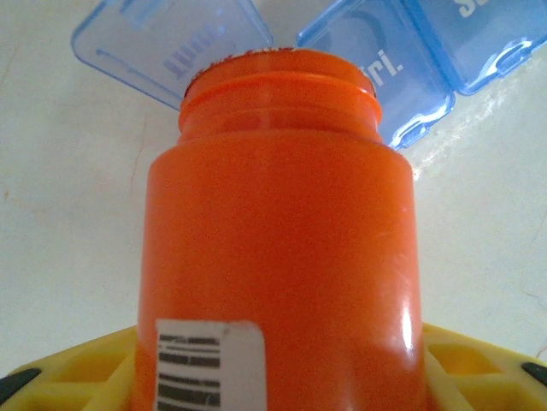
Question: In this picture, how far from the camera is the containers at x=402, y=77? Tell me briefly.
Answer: Maybe 8.3 cm.

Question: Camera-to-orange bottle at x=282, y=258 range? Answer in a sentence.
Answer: The depth is 5.1 cm.

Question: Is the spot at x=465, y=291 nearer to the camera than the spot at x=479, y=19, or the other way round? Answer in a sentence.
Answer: That would be the spot at x=479, y=19.

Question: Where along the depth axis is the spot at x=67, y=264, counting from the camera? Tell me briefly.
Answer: Roughly 12.9 cm.

